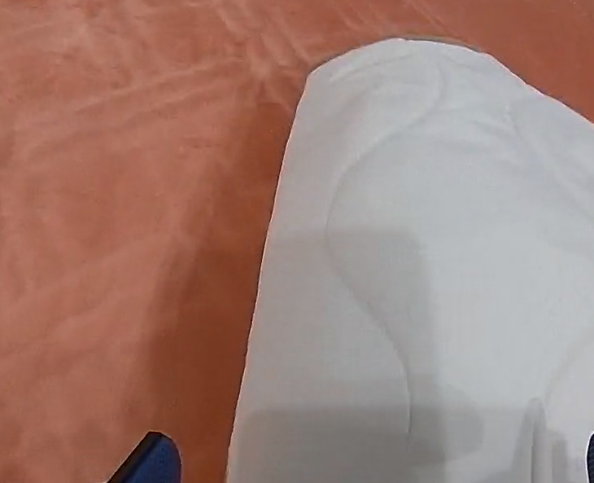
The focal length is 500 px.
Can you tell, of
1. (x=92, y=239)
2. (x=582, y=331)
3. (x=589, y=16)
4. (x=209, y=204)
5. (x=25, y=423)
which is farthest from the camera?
(x=589, y=16)

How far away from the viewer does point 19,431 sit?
16.6 cm

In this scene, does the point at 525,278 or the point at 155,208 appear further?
the point at 155,208

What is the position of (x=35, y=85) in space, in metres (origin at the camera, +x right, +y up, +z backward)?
(-0.142, 0.084, -0.233)

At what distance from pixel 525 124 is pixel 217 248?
15.1 centimetres

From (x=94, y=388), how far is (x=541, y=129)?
0.729ft

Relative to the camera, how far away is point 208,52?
0.28 metres

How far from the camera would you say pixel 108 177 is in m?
0.23

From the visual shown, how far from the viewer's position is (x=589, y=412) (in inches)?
5.16

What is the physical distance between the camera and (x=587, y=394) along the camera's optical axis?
0.441 feet

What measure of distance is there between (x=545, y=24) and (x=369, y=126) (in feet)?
1.48

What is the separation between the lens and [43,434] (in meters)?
0.17

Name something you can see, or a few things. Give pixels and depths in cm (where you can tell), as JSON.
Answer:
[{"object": "white garment", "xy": [486, 375]}, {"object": "orange plush bed cover", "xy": [15, 122], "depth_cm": 22.1}]

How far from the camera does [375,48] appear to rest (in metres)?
0.23

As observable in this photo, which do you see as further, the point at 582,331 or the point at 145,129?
the point at 145,129

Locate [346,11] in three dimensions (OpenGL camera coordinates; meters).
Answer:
(0.032, 0.174, -0.352)

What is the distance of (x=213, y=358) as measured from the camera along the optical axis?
8.23 inches

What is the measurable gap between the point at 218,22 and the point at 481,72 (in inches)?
6.66
